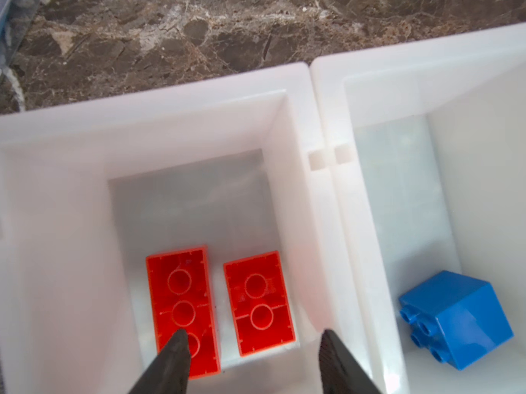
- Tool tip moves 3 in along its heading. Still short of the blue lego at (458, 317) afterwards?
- no
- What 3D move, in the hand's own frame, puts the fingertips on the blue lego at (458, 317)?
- right 4.5 in / down 1.2 in / forward 1.4 in
